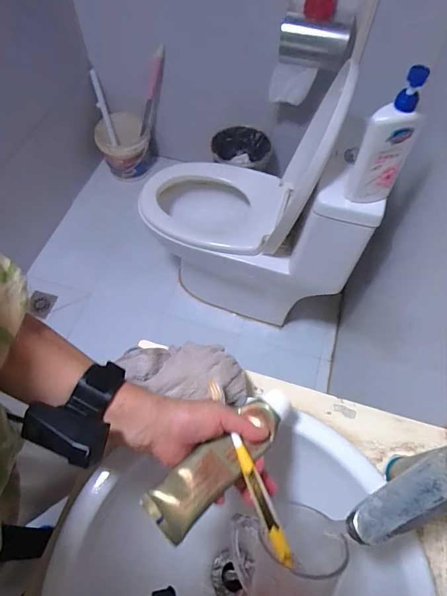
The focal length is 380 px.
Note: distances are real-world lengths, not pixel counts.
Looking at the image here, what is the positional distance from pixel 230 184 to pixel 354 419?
93.1cm

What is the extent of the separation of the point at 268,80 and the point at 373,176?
78.0 centimetres

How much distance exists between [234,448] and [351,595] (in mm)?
235

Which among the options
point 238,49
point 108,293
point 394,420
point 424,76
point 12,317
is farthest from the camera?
point 108,293

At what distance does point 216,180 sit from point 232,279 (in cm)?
32.9

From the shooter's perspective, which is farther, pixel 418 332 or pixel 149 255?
pixel 149 255

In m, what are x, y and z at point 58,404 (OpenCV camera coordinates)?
(-0.153, 0.098, 0.354)

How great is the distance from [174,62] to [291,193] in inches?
28.15

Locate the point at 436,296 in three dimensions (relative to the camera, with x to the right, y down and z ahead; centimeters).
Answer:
(59.9, -0.5, 107.7)

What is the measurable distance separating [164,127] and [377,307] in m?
1.11

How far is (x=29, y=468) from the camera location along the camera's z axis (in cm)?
48.0

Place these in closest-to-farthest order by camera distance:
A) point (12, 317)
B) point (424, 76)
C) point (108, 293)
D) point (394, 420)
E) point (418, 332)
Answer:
point (12, 317)
point (394, 420)
point (424, 76)
point (418, 332)
point (108, 293)

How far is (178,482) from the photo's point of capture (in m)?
0.37

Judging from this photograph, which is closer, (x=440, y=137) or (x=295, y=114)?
(x=440, y=137)

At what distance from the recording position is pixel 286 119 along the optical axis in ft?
4.72

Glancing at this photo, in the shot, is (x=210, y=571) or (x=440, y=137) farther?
(x=440, y=137)

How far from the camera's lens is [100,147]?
1.60 m

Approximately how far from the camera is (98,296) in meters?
1.47

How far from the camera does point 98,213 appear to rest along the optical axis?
1618mm

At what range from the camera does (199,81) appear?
1446 mm

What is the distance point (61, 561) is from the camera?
37.9 centimetres

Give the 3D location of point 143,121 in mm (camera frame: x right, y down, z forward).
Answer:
(-335, -741, 1608)

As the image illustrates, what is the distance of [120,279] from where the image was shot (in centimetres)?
151.2
